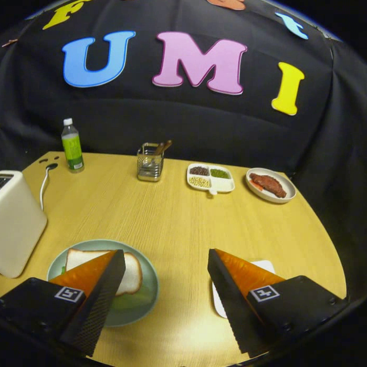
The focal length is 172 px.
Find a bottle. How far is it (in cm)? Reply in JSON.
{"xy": [72, 146], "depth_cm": 51.7}
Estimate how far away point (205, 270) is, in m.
0.297
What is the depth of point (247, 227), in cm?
40.1
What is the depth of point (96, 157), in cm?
69.5
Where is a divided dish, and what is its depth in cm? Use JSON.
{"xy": [211, 178], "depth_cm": 56.0}
